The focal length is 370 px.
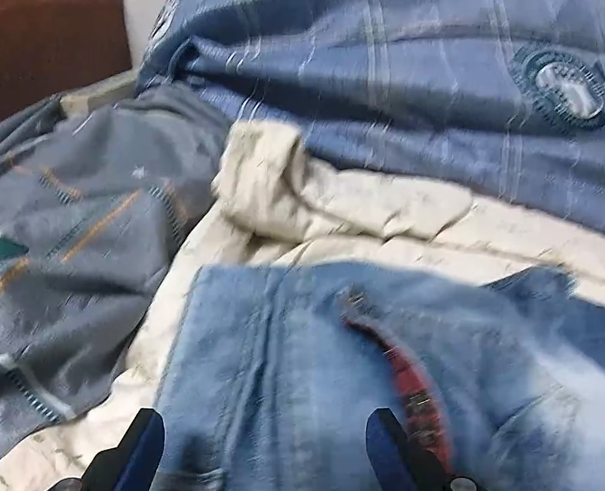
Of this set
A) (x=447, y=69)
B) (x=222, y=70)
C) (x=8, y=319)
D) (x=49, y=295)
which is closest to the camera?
(x=8, y=319)

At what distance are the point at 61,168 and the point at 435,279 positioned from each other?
0.314 m

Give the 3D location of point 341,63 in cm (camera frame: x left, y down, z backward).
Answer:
(-4.9, -21.2, -38.8)

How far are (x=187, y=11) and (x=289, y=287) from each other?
435 mm

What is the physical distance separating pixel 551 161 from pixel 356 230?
0.797 feet

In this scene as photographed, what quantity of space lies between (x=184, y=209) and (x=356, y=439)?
0.223 m

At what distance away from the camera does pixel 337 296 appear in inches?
7.05

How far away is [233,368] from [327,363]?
0.041m

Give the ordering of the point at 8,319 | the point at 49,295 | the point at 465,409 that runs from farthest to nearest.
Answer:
the point at 49,295, the point at 8,319, the point at 465,409

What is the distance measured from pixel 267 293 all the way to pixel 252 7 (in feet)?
1.297

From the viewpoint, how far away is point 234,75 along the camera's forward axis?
0.413m

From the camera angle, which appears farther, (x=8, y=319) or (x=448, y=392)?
(x=8, y=319)

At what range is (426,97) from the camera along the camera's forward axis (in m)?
0.359

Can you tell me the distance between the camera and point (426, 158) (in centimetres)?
38.6

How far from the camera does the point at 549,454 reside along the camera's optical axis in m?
0.127

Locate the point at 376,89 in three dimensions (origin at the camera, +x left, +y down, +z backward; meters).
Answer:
(-0.082, -0.171, -0.368)

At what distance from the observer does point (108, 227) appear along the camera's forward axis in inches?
9.35

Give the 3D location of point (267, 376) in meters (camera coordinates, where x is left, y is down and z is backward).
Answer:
(0.014, 0.055, -0.147)

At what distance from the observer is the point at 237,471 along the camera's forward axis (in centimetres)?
11.0

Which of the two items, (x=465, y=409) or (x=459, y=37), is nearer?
(x=465, y=409)

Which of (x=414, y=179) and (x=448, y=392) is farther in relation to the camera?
(x=414, y=179)

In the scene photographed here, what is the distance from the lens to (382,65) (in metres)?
0.379

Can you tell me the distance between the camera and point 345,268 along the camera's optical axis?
198 mm
